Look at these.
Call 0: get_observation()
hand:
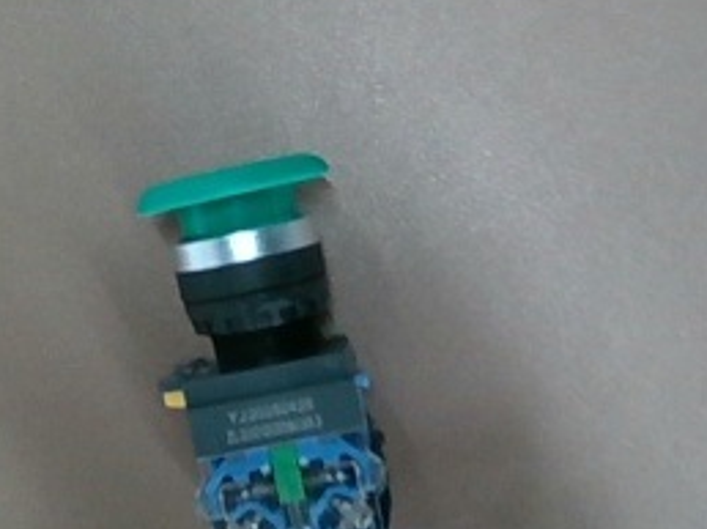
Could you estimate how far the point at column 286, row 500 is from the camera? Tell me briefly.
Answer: It's roughly 19.9 centimetres from the lens.
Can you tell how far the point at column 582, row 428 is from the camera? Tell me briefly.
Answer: Its depth is about 22.3 centimetres.
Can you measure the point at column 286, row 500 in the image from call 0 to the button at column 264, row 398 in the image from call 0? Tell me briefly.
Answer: roughly 2.0 centimetres
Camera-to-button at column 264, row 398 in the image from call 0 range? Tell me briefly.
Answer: 19.6 centimetres from the camera.
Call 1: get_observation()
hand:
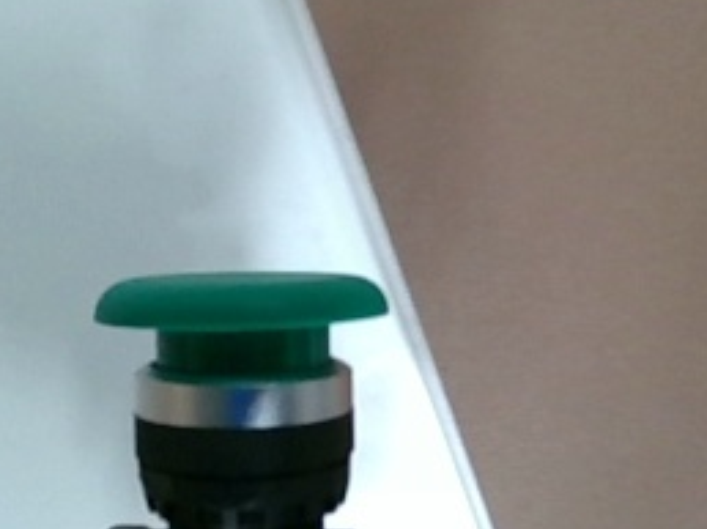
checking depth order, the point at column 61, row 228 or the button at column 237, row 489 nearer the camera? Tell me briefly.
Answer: The button at column 237, row 489 is nearer.
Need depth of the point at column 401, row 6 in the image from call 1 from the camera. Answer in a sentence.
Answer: The camera is 29.5 centimetres from the point at column 401, row 6 in the image from call 1.
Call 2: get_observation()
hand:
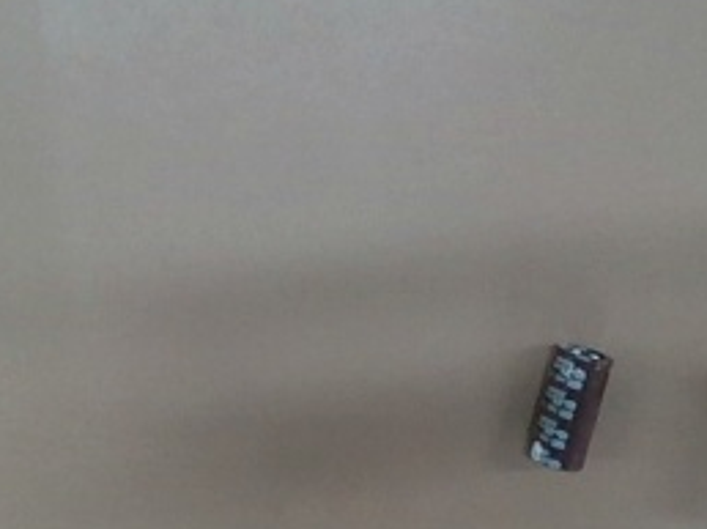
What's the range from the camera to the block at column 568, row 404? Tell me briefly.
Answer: Close to 54.9 centimetres.
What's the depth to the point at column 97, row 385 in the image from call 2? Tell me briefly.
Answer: About 56.7 centimetres from the camera.
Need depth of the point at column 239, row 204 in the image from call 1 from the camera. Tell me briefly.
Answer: Depth: 23.6 centimetres.
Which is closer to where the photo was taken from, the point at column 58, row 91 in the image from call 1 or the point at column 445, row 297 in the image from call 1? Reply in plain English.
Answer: Closer: the point at column 58, row 91 in the image from call 1
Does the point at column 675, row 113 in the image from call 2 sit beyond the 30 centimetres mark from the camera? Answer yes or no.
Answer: Yes
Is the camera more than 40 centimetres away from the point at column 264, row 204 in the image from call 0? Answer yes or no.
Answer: No
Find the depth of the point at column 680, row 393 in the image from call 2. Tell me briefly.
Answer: I'd say 57.5 centimetres.
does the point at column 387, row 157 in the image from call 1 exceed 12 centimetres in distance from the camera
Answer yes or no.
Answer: Yes
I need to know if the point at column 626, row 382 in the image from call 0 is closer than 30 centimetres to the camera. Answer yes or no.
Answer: Yes
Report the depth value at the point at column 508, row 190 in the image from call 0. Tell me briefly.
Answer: Close to 22.2 centimetres.
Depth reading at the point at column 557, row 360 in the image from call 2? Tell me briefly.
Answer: I'd estimate 55.8 centimetres.
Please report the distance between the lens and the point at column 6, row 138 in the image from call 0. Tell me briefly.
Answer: Estimated at 22.3 centimetres.
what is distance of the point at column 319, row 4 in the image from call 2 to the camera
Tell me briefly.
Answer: That's 53.4 centimetres.
